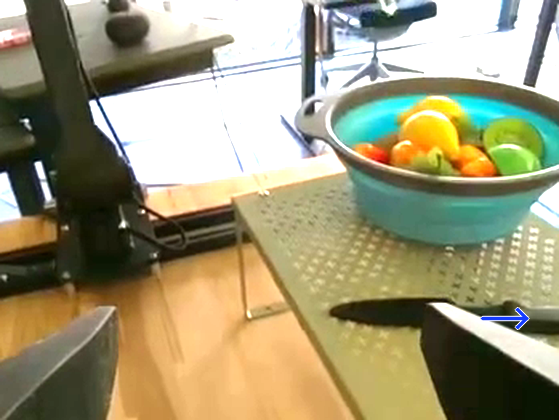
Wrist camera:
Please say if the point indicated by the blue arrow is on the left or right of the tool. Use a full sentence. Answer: Relative to the end effector, the point indicated by the blue arrow falls on the right.
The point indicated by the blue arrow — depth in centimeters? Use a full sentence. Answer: The image puts the point indicated by the blue arrow at a depth of 32.8 cm.
